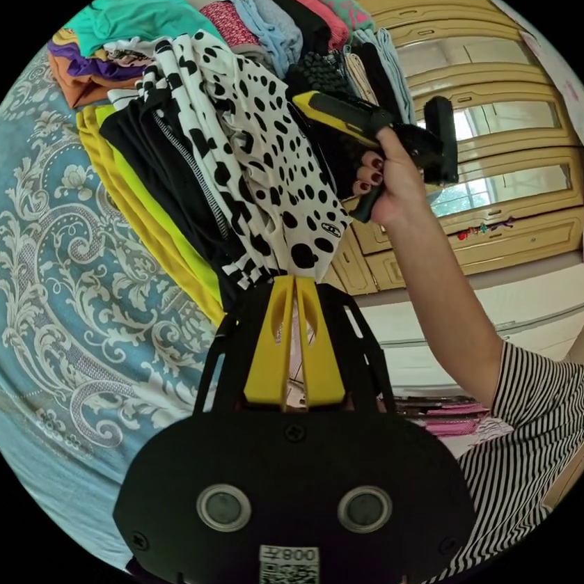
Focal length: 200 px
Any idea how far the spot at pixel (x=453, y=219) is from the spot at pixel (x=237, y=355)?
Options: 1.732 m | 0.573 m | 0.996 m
1.732 m
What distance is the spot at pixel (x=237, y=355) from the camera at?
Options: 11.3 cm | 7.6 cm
7.6 cm
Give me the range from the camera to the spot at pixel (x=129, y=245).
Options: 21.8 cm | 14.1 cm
21.8 cm
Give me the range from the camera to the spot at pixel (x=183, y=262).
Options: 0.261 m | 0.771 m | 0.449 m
0.261 m
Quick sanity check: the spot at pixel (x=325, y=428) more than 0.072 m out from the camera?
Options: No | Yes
No
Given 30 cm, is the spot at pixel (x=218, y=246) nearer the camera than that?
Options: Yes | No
Yes
